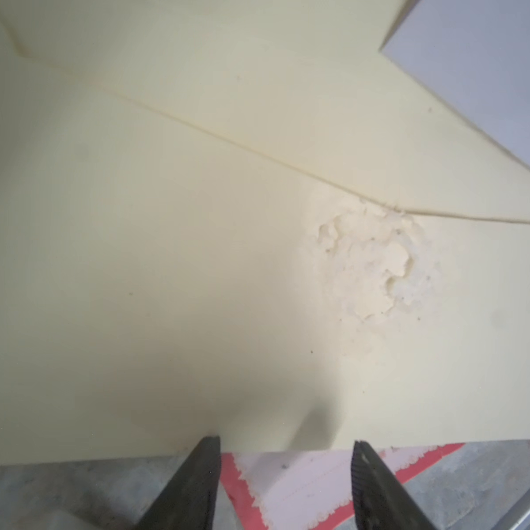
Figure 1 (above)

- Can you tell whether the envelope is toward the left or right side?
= left
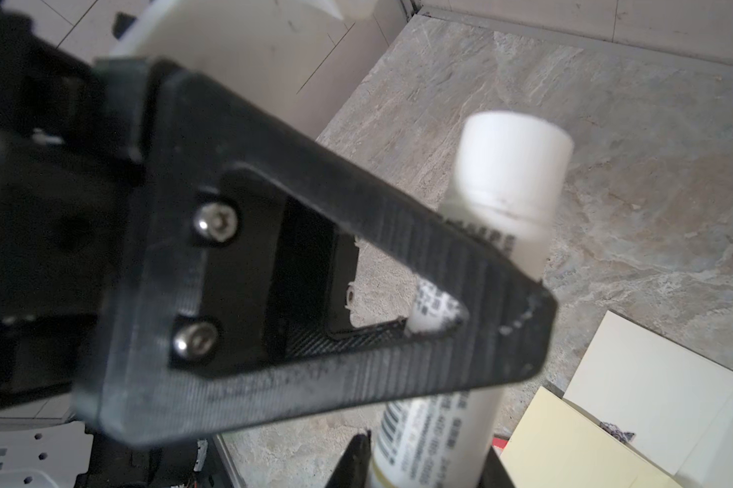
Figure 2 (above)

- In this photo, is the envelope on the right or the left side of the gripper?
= right
